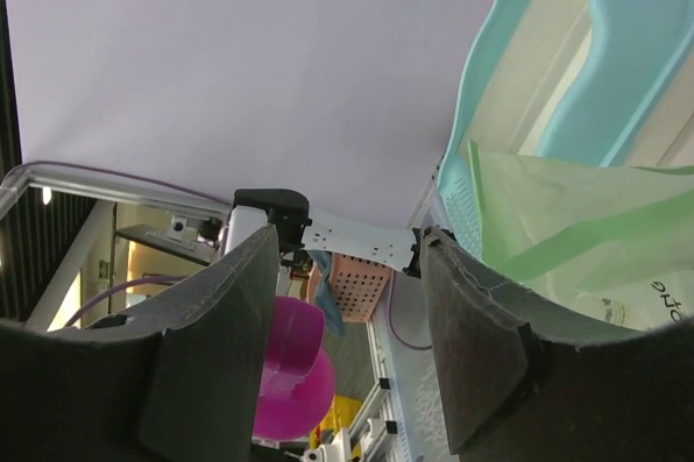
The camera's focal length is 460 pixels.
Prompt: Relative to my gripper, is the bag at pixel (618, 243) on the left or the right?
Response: right

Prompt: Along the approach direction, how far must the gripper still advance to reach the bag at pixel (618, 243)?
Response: ~2.4 inches

